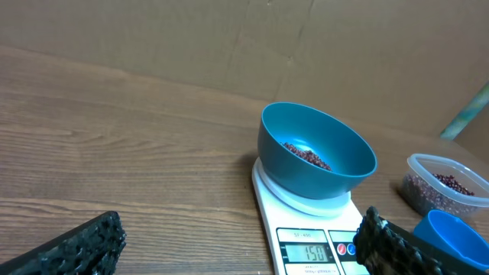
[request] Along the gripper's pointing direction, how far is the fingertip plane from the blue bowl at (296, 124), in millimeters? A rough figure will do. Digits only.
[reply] 315
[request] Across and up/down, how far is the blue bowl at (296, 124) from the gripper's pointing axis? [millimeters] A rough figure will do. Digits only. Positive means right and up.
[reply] (85, -92)
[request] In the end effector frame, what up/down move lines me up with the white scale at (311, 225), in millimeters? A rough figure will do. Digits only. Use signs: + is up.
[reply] -163
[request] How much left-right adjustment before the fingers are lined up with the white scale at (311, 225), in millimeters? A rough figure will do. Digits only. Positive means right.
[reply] 83
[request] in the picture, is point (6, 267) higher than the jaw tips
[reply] no
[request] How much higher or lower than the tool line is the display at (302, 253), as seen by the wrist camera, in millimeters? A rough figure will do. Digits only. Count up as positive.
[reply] -167
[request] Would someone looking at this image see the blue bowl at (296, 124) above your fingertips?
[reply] yes
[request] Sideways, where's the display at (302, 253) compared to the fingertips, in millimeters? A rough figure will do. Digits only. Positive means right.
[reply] 65
